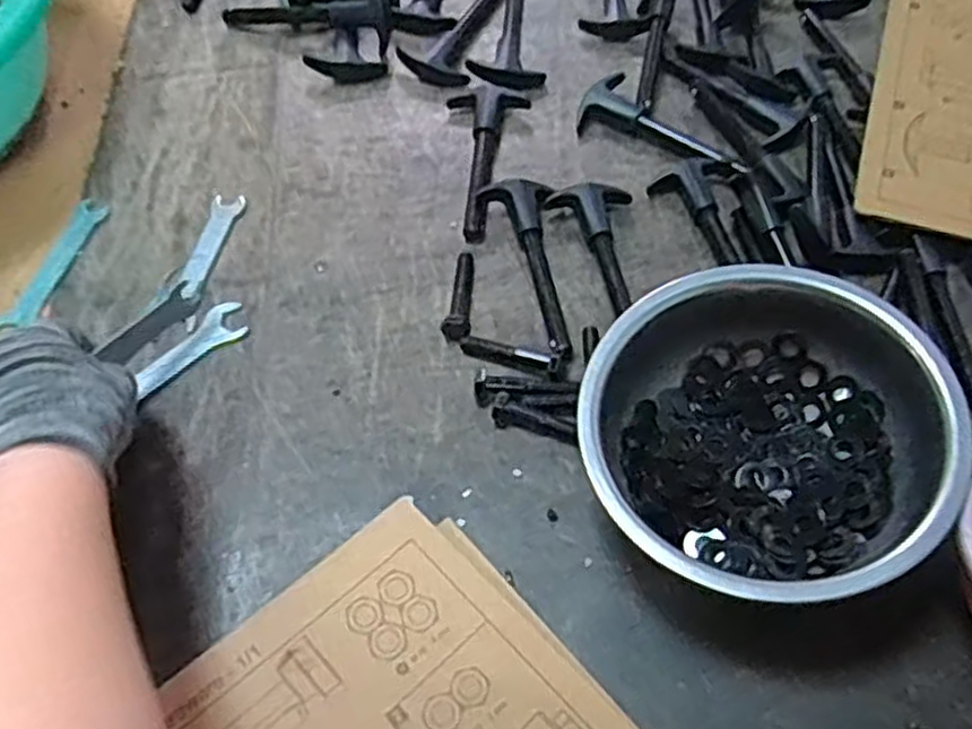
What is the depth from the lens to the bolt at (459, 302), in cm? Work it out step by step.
Edge pixels: (461, 252), (454, 342)
Real size across the view ≈ 5.3 cm
Apparent size = √((461 - 454)² + (342 - 252)²) = 90 px
Focal length ≈ 840 px
Distance from the camera = focal length · real size / apparent size = 840 · 5.3 / 90 = 49.5 cm
